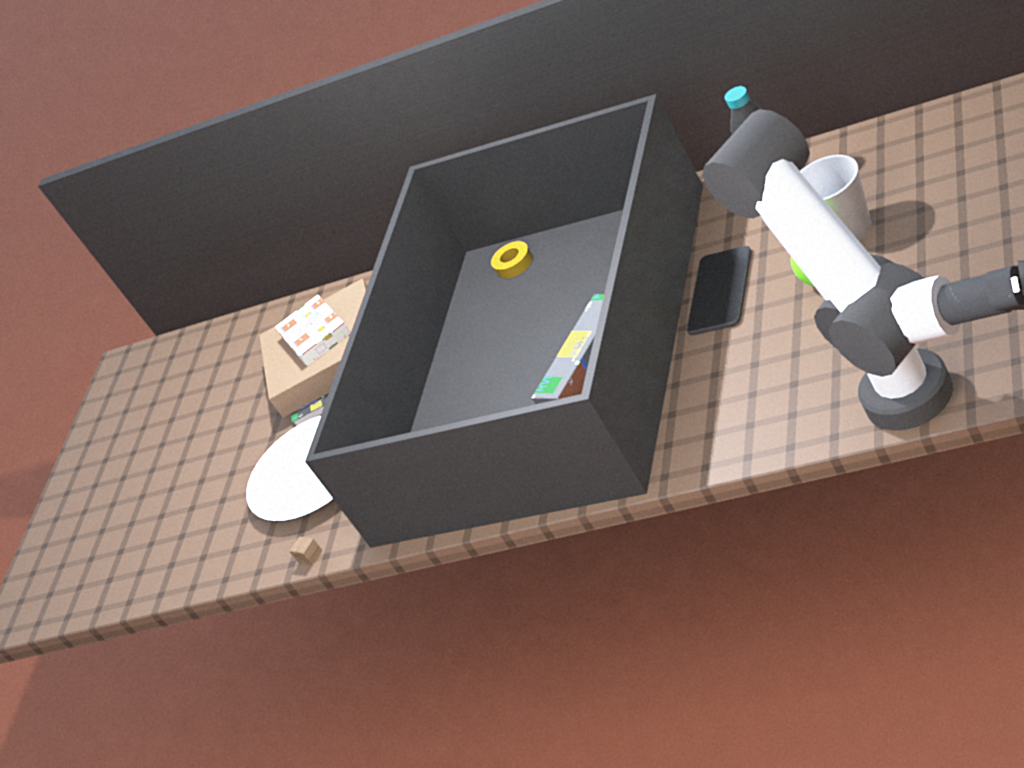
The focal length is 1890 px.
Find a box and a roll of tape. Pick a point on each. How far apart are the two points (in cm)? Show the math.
Box: pixel (315, 333), depth ~ 275.7 cm
Roll of tape: pixel (509, 254), depth ~ 279.3 cm
Gap in the image plane ~ 30.7 cm
Depth gap = 279.3 - 275.7 = 3.6 cm
Total distance = sqrt(gap in the image plane**2 + depth gap**2) = sqrt(30.7**2 + 3.6**2) = 30.9 cm
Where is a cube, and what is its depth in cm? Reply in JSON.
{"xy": [305, 550], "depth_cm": 248.9}
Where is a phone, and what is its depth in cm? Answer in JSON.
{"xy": [719, 290], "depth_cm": 250.4}
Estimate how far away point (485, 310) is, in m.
2.735
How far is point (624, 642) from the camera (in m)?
2.998
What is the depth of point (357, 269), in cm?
317.3
